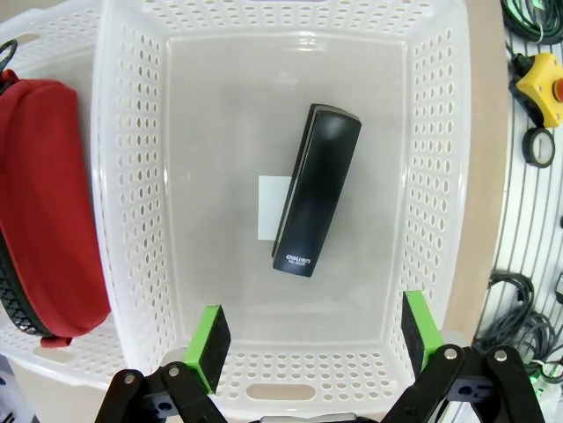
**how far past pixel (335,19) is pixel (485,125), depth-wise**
About 3.8 cm

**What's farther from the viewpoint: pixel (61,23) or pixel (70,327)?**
Pixel (70,327)

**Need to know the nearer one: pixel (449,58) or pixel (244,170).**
Pixel (449,58)

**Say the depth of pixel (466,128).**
About 15.6 cm

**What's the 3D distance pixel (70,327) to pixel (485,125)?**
About 36.6 cm

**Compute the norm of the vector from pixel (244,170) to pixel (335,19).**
About 12.8 cm

